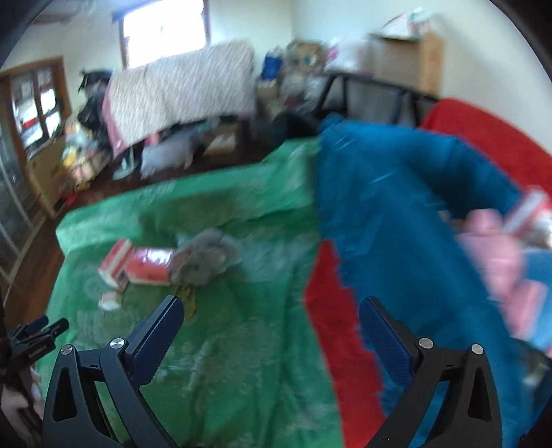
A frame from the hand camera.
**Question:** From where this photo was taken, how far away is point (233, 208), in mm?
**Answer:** 619mm

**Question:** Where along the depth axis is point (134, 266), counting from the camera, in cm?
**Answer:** 41.6cm

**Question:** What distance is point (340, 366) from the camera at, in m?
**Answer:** 0.315m

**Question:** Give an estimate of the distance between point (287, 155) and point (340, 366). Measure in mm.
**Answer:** 541mm

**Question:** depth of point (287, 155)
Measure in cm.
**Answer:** 58.2cm

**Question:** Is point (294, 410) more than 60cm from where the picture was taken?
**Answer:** no

